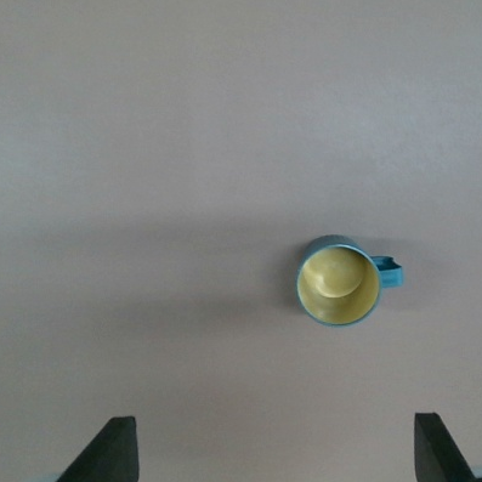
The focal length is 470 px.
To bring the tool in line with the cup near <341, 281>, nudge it right.
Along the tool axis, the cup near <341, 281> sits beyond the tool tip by 37.9 centimeters.
